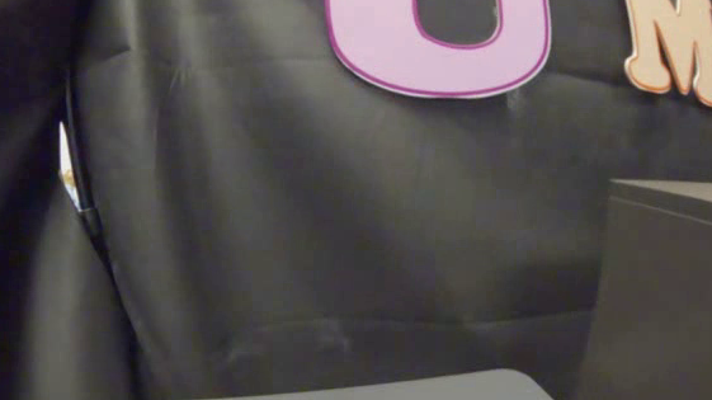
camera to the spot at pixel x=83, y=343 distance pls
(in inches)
12.5 in

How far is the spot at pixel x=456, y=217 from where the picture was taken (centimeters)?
49.2 cm

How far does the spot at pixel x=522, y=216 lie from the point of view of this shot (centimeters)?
49.8 cm

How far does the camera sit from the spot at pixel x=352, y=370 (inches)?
19.6 in

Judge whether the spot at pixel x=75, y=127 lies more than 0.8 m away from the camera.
nope

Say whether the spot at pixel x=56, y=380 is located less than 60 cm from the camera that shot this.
yep

